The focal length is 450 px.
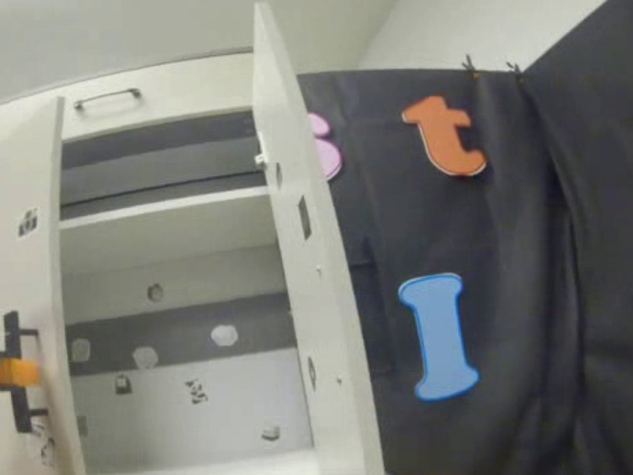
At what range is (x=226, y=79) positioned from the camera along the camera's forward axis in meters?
0.691

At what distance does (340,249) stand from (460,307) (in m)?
0.702

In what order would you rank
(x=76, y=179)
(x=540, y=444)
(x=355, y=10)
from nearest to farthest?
(x=76, y=179) → (x=540, y=444) → (x=355, y=10)

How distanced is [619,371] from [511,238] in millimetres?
445

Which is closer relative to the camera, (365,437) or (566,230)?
(365,437)

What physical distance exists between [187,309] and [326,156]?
523 mm

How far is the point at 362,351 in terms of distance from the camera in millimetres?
308

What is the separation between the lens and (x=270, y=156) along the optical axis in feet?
1.862

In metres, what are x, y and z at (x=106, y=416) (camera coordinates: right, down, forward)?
(-0.414, 0.392, 0.731)

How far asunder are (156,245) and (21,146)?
36.0 cm

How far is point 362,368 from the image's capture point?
0.996ft

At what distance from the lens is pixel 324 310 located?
0.363 meters

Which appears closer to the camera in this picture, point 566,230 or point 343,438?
point 343,438

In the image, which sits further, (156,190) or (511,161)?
(511,161)

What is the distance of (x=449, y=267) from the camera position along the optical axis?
97.3 centimetres

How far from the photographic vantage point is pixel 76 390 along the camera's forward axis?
2.419ft

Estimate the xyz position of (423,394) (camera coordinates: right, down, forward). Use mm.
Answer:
(242, 375, 885)

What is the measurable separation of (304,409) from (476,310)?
18.19 inches

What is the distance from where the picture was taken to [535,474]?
84.4 cm

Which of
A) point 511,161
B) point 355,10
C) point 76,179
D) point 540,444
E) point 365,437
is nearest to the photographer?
point 365,437

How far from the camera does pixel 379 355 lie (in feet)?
2.970

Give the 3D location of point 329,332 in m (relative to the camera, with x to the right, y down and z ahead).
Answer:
(0.012, 0.087, 0.352)

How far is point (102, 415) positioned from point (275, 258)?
508 mm
